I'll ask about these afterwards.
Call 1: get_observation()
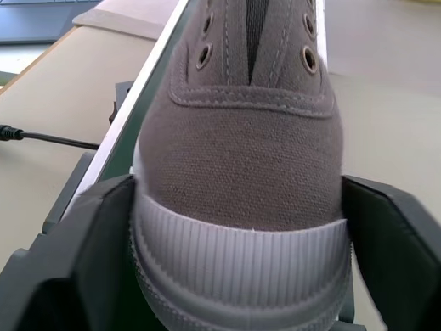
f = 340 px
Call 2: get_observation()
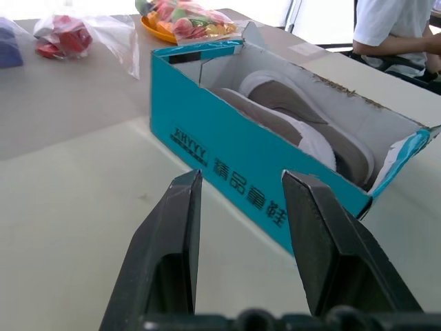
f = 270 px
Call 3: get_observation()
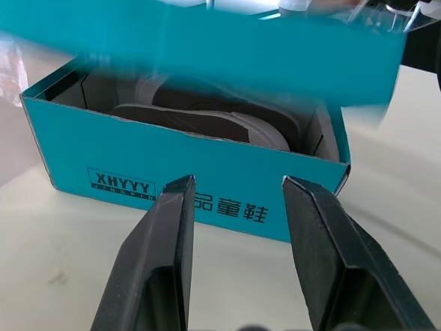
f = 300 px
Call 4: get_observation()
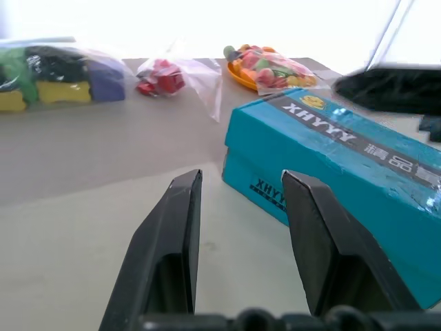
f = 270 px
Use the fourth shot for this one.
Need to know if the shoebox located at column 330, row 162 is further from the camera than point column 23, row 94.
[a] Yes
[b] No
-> b
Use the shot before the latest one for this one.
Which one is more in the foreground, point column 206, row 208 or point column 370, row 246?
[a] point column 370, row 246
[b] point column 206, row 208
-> a
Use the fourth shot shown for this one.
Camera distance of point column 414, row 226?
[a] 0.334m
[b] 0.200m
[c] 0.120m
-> b
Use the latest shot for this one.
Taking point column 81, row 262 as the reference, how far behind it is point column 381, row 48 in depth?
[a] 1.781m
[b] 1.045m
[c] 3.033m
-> b
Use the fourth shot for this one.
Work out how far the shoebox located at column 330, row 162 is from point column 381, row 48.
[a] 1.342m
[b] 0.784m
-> a
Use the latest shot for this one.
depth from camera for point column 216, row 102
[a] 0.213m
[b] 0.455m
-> b
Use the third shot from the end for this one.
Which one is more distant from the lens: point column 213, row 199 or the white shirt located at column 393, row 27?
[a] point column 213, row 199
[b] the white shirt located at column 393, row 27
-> b
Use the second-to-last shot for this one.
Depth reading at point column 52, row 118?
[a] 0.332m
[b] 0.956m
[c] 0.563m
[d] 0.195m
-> d
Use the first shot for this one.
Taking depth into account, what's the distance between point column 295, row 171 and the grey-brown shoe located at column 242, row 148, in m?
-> 0.014m
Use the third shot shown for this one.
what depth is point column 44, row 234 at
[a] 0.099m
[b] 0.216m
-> b
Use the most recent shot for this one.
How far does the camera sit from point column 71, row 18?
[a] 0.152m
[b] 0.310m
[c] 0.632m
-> c
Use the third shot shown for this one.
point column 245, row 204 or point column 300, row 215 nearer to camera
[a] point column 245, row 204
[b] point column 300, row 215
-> b
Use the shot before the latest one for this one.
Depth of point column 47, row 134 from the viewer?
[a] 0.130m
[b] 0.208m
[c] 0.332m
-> b
